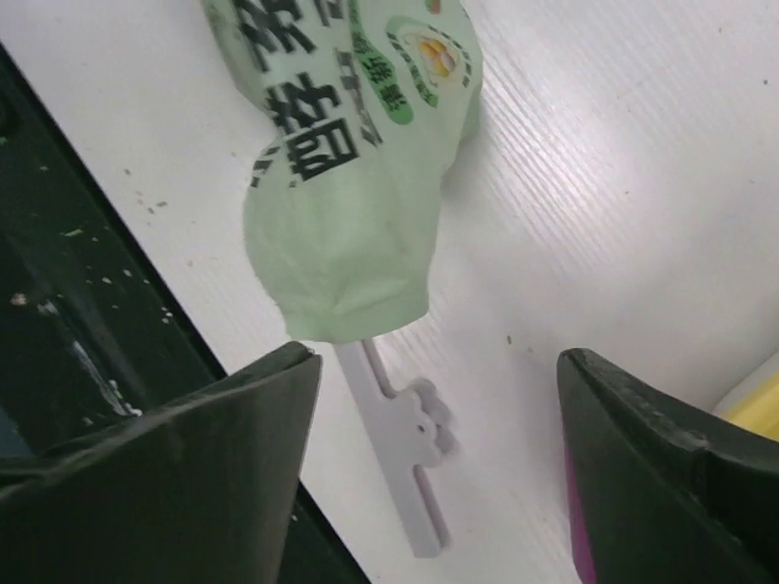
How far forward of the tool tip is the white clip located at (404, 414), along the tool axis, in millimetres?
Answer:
57mm
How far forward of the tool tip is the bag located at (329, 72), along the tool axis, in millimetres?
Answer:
39mm
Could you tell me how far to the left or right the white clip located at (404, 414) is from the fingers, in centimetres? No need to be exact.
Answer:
Left 2cm
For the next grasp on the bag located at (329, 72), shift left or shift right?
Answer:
Left
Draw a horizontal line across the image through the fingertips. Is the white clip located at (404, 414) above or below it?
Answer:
Below
